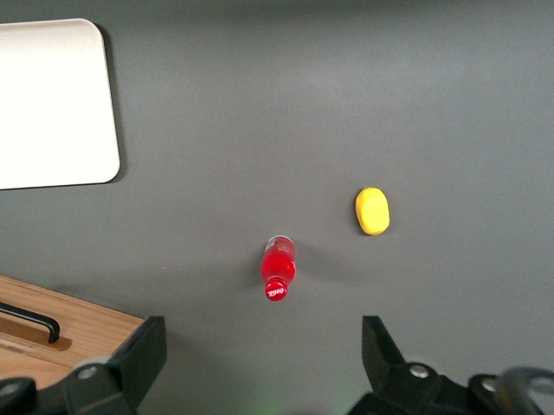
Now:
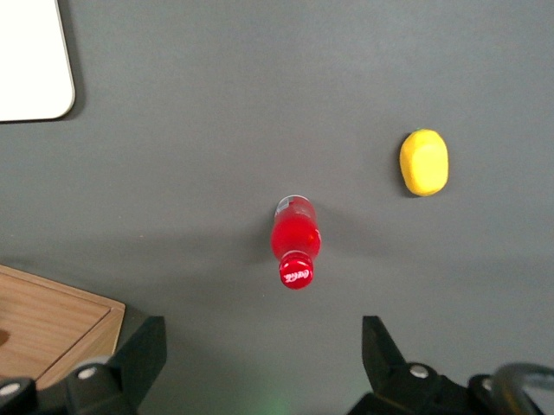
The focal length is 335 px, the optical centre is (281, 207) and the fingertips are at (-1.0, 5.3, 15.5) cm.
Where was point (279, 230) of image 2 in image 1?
[266, 261]
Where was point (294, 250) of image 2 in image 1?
[275, 275]
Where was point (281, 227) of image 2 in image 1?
[268, 259]
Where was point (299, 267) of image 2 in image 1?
[277, 286]
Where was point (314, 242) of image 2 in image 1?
[290, 269]
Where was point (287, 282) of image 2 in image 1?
[270, 296]
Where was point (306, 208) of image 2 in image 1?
[288, 245]
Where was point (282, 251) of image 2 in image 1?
[268, 276]
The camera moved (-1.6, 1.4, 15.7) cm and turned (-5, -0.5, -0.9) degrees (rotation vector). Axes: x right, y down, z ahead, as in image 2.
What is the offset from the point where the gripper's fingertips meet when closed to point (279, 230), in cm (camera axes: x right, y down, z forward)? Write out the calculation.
Same point in image 1: (266, 261)
Lens distortion: small, but there's too little parallax to triangulate reliably
Estimated depth ≈ 33.3 cm
Right of the camera = (x - centre x) * depth / focal length = (279 - 281) * 33.3 / 335 = -0.2 cm
Down from the camera = (y - centre y) * depth / focal length = (230 - 207) * 33.3 / 335 = 2.3 cm
Offset = (right, down, depth) - fingertips = (-0.2, 2.3, 33.3) - (-1.0, 5.3, 15.5) = (0.8, -3.0, 17.8) cm
If I closed now, would that point be between the fingertips? no
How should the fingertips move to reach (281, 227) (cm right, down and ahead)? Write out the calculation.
Same point in image 1: (268, 259)
Lens distortion: small
Without the rotation = (268, 259) rotated by (5, 0.5, 0.9) degrees = (270, 229)
Shift in x = 270 - 281 = -11 px
Pixels from centre = 270 - 281 = -11 px
Depth = (focal length * move right - pixels from centre * move ahead) / shift = (335 * (-1.6) - (-11) * 15.7) / (-11) = (-536 - (-172.7)) / (-11) = -363.3 / (-11) = 33.0 cm
Right of the camera = (x - centre x) * depth / focal length = (281 - 281) * 33.0 / 335 = 0.0 cm
Down from the camera = (y - centre y) * depth / focal length = (227 - 207) * 33.0 / 335 = 2.0 cm
Offset = (right, down, depth) - fingertips = (0.0, 2.0, 33.0) - (-1.0, 5.3, 15.5) = (1.0, -3.3, 17.5) cm
If I closed now, would that point be between the fingertips? no
